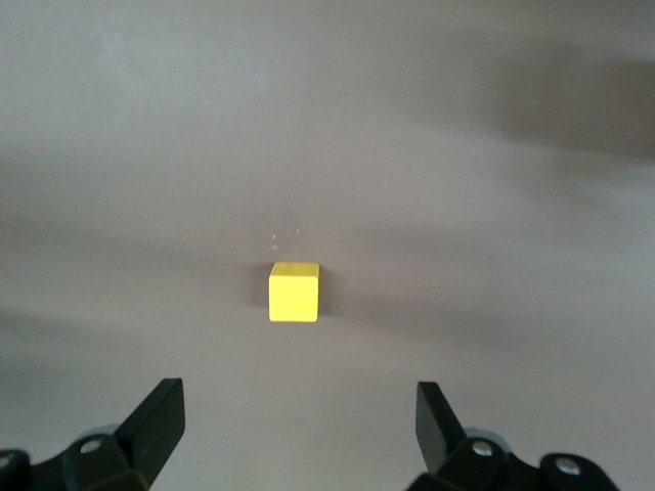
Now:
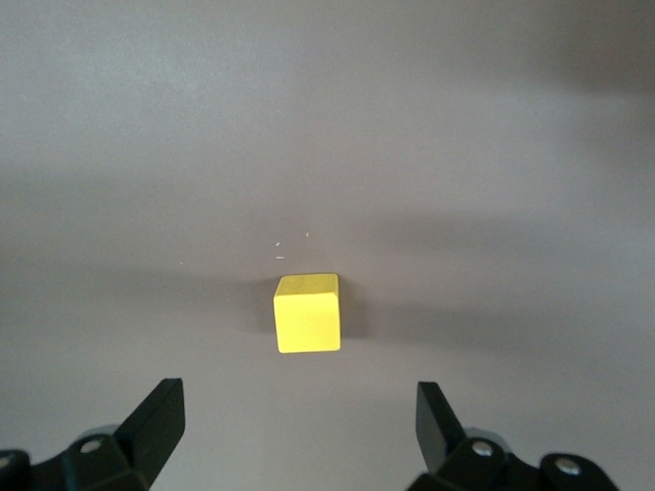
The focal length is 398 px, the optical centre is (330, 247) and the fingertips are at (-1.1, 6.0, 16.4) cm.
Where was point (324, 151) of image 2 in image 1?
[316, 166]
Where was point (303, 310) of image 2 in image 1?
[291, 288]
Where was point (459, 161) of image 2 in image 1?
[421, 182]
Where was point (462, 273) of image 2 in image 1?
[419, 271]
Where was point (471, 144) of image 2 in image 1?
[431, 171]
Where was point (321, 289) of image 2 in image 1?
[306, 274]
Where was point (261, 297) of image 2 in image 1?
[257, 277]
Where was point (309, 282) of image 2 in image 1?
[297, 268]
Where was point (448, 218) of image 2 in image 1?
[411, 227]
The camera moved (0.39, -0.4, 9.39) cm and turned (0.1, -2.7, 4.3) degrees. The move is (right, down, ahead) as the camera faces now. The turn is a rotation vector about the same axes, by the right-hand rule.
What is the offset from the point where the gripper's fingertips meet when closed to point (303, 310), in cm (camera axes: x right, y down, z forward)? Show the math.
Match in image 1: (291, 288)
Lens distortion: small
Without the rotation = (291, 288) rotated by (-0.1, 2.7, -4.3) degrees = (313, 291)
Parallax in y = 291 − 310 = -19 px
Pixels from centre = 291 − 247 = 44 px
Depth = (focal length × move down − pixels from centre × move ahead) ÷ parallax = (398 × (-0.4) − 44 × 9.39) ÷ (-19) = (-159.2 − 413.16) ÷ (-19) = -572.36 ÷ (-19) = 30.1 cm
Right of the camera = (x − centre x) × depth ÷ focal length = (303 − 330) × 30.1 ÷ 398 = -2.0 cm
Down from the camera = (y − centre y) × depth ÷ focal length = (310 − 247) × 30.1 ÷ 398 = 4.8 cm
From the fingertips = (right, down, depth) − fingertips = (-2.0, 4.8, 30.1) − (-1.1, 6.0, 16.4) = (-0.9, -1.2, 13.7) cm
Between the fingers? no
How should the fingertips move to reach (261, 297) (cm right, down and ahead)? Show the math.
Match in image 1: (257, 277)
Lens distortion: small
Without the rotation = (257, 277) rotated by (-0.1, 2.7, -4.3) degrees = (279, 282)
Parallax in x = 279 − 261 = 18 px
Pixels from centre = 279 − 330 = -51 px
Depth = (focal length × move right − pixels from centre × move ahead) ÷ parallax = (398 × 0.39 − (-51) × 9.39) ÷ 18 = (155.22 − (-478.89)) ÷ 18 = 634.11 ÷ 18 = 35.2 cm
Right of the camera = (x − centre x) × depth ÷ focal length = (261 − 330) × 35.2 ÷ 398 = -6.1 cm
Down from the camera = (y − centre y) × depth ÷ focal length = (297 − 247) × 35.2 ÷ 398 = 4.4 cm
From the fingertips = (right, down, depth) − fingertips = (-6.1, 4.4, 35.2) − (-1.1, 6.0, 16.4) = (-5.0, -1.6, 18.8) cm
Between the fingers? no
